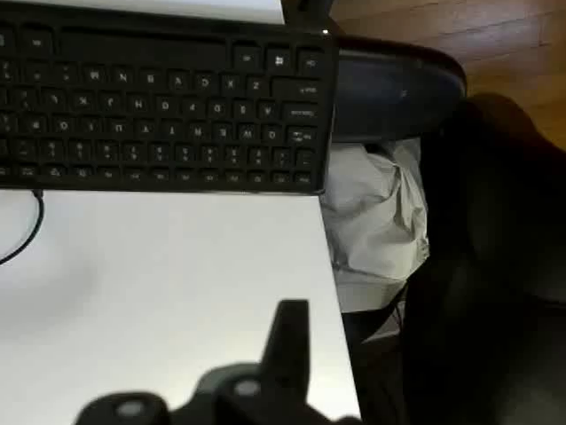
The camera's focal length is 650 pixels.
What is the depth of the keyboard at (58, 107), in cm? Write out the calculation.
Physical size ≈ 13.4 cm
Endpoints: (56, 188), (61, 6)
Size in the image = √((61 − 56)² + (188 − 6)²) = 182 px
Depth = focal length × physical size ÷ size in the image = 650 × 13.4 ÷ 182 = 47.9 cm
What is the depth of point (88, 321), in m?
0.605
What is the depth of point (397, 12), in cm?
129.2
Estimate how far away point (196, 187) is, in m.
0.524
